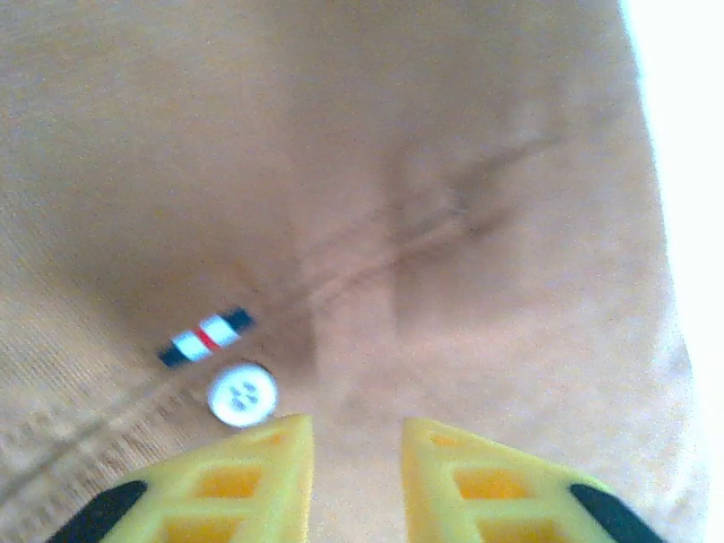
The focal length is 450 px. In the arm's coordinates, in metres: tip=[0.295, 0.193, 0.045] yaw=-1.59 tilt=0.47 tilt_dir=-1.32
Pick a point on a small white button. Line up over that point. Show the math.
Small white button: pixel (242, 395)
Where the gripper would land: (304, 363)
Gap right in the image ≈ -0.018 m
Gap up in the image ≈ -0.004 m
Image right, in the arm's axes = (cos(yaw), sin(yaw)) = (cos(-1.59), sin(-1.59)) = (-0.019, -1.000)
Image up, in the arm's axes = (-sin(yaw), cos(yaw)) = (1.000, -0.019)
Move = gap right × image right + gap up × image up = -0.018 × (-0.019, -1.000) + (-0.004) × (1.000, -0.019) = (-0.004, 0.018) m
New position = tip + move = (0.295, 0.193) + (-0.004, 0.018) = (0.291, 0.211) m
Distance to move = √((-0.004)² + 0.018²) = 0.018 m
Lined up to begin with (within 0.02 m)? 0.018 < 0.02, so yes
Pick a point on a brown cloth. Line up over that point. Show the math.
Brown cloth: pixel (453, 170)
Where the gripper would land: (304, 363)
Gap right in the image ≈ 0.047 m
Gap up in the image ≈ 0.050 m
Image right, in the arm's axes = (cos(yaw), sin(yaw)) = (cos(-1.59), sin(-1.59)) = (-0.019, -1.000)
Image up, in the arm's axes = (-sin(yaw), cos(yaw)) = (1.000, -0.019)
Move = gap right × image right + gap up × image up = 0.047 × (-0.019, -1.000) + 0.050 × (1.000, -0.019) = (0.049, -0.048) m
New position = tip + move = (0.295, 0.193) + (0.049, -0.048) = (0.344, 0.145) m
Distance to move = √(0.049² + (-0.048)²) = 0.069 m
Lined up to begin with (within 0.02 m)? 0.069 ≥ 0.02, so no
